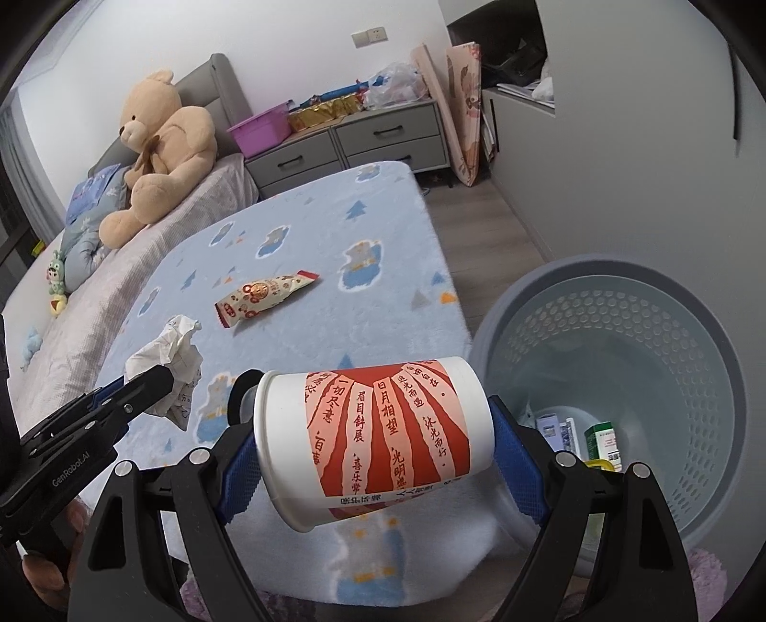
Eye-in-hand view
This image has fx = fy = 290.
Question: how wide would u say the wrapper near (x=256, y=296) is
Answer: I'd say 3.4 centimetres.

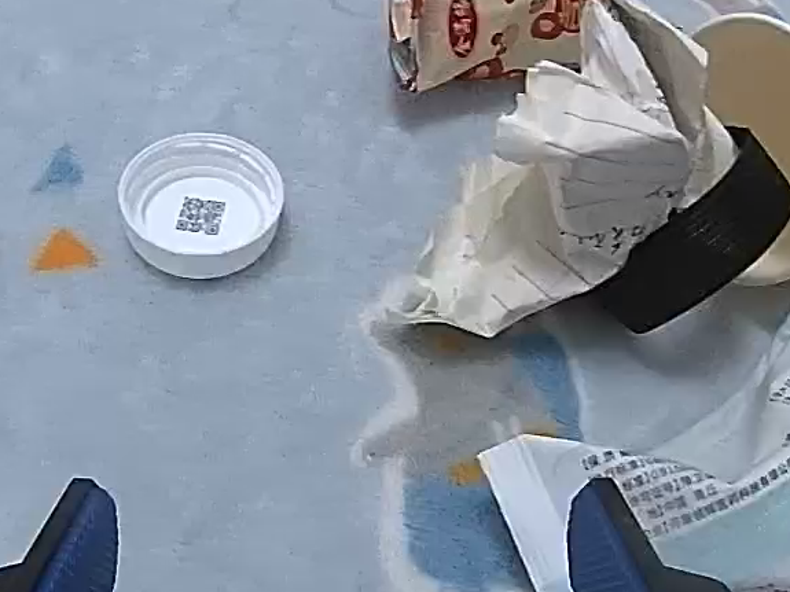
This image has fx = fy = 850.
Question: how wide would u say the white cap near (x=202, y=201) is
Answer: I'd say 4.1 centimetres.

